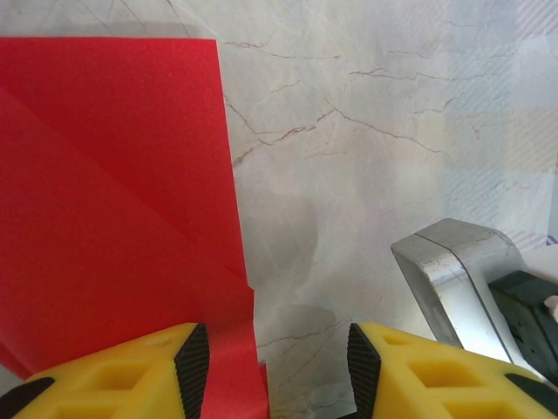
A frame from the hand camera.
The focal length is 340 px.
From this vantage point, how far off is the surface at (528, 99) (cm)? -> The camera is 28.3 cm from the surface at (528, 99).
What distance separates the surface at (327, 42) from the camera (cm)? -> Maybe 11.4 cm.
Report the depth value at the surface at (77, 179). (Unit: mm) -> The depth is 69 mm.
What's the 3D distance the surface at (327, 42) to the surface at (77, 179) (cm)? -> Approximately 8.9 cm.
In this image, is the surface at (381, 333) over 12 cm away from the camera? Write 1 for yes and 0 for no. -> 0
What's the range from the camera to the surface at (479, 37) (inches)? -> Close to 7.8 in.
